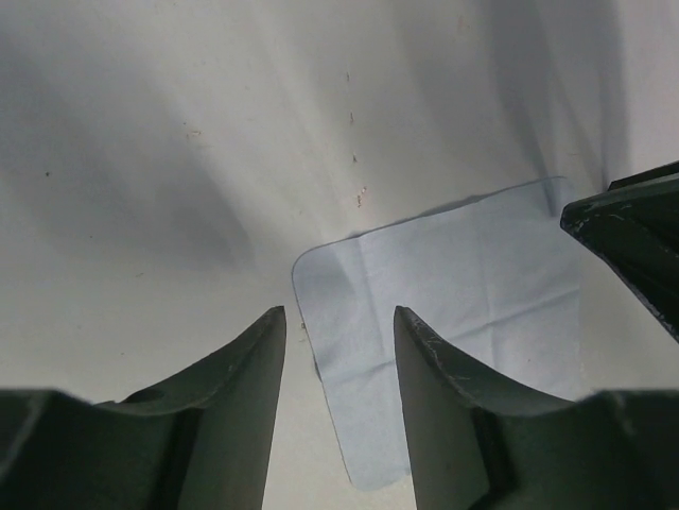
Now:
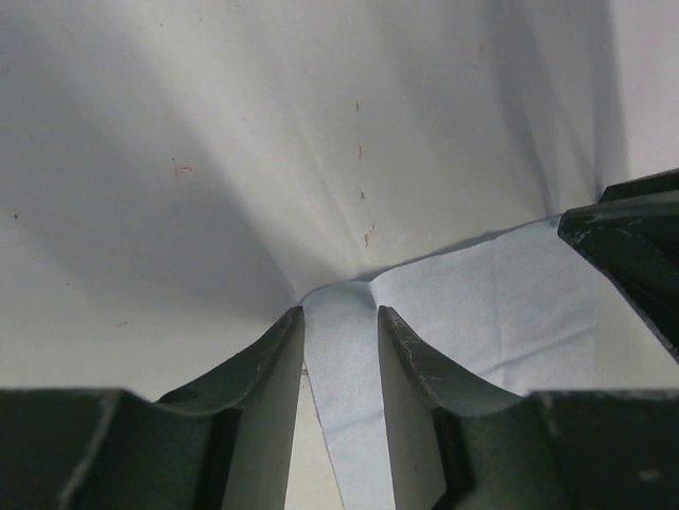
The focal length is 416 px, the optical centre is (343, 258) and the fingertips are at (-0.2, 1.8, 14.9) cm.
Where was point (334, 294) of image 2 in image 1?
[329, 253]
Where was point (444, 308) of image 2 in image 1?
[432, 268]
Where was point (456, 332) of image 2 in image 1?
[445, 291]
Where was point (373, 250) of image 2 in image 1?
[366, 210]
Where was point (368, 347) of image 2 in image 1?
[361, 304]
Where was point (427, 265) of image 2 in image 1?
[415, 225]
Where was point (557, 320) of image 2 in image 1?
[542, 282]
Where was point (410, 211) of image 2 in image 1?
[398, 175]
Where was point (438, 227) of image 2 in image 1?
[427, 190]
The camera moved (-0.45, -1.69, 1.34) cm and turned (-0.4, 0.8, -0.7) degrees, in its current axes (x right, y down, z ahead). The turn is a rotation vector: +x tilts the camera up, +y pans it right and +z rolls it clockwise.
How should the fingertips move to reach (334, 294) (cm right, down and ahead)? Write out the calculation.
Match in image 1: (329, 253)
Lens distortion: small
Corrected for the turn = (329, 253) rotated by (0.4, -0.8, 0.7) degrees = (323, 250)
Disparity in y = 250 − 294 = -44 px
Pixels from centre = 250 − 258 = -8 px
Depth = (focal length × move down − pixels from centre × move ahead) ÷ disparity = (416 × (-1.69) − (-8) × 1.34) ÷ (-44) = (-703.04 − (-10.72)) ÷ (-44) = -692.32 ÷ (-44) = 15.7 cm
Right of the camera = (x − centre x) × depth ÷ focal length = (334 − 343) × 15.7 ÷ 416 = -0.3 cm
Down from the camera = (y − centre y) × depth ÷ focal length = (294 − 258) × 15.7 ÷ 416 = 1.4 cm
Offset = (right, down, depth) − fingertips = (-0.3, 1.4, 15.7) − (-0.2, 1.8, 14.9) = (-0.1, -0.4, 0.8) cm
Between the fingers? maybe
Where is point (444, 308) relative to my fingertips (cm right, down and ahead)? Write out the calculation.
Match in image 1: (432, 268)
Lens distortion: small
Corrected for the turn = (432, 268) rotated by (0.4, -0.8, 0.7) degrees = (426, 266)
Disparity in y = 266 − 308 = -42 px
Pixels from centre = 266 − 258 = 8 px
Depth = (focal length × move down − pixels from centre × move ahead) ÷ disparity = (416 × (-1.69) − 8 × 1.34) ÷ (-42) = (-703.04 − 10.72) ÷ (-42) = -713.76 ÷ (-42) = 17.0 cm
Right of the camera = (x − centre x) × depth ÷ focal length = (444 − 343) × 17.0 ÷ 416 = 4.1 cm
Down from the camera = (y − centre y) × depth ÷ focal length = (308 − 258) × 17.0 ÷ 416 = 2.0 cm
Offset = (right, down, depth) − fingertips = (4.1, 2.0, 17.0) − (-0.2, 1.8, 14.9) = (4.3, 0.2, 2.1) cm
Between the fingers? no
